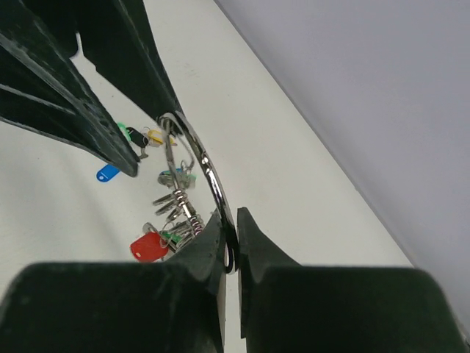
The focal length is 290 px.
Question: In terms of depth, which comes first from the camera: the surface at column 112, row 204 or the surface at column 317, row 70?
Answer: The surface at column 112, row 204 is nearer.

Question: For the surface at column 232, row 45 and the surface at column 153, row 129, whose distance to the camera is larger?
Answer: My answer is the surface at column 232, row 45.

Question: Quick check: how far is the surface at column 153, row 129 from the surface at column 261, row 154? In inches, please.
Answer: Somewhere around 9.1 inches.

Question: depth from camera for the surface at column 281, row 15
In inches, please.
Answer: 28.5 inches, roughly.

Question: I want to know how far the surface at column 281, row 15 is from the surface at column 112, row 204. In inches, please.
Answer: Roughly 24.3 inches in a straight line.

Question: I want the one farther from the camera, the surface at column 213, row 248 or the surface at column 261, row 154.
Answer: It would be the surface at column 261, row 154.

